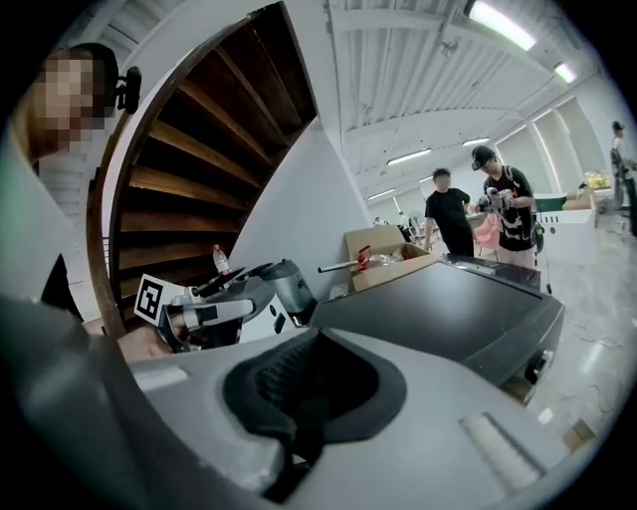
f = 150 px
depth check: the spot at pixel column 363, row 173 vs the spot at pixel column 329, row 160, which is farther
spot at pixel column 363, row 173
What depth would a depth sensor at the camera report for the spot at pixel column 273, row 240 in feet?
5.4
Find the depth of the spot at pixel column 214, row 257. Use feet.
2.3
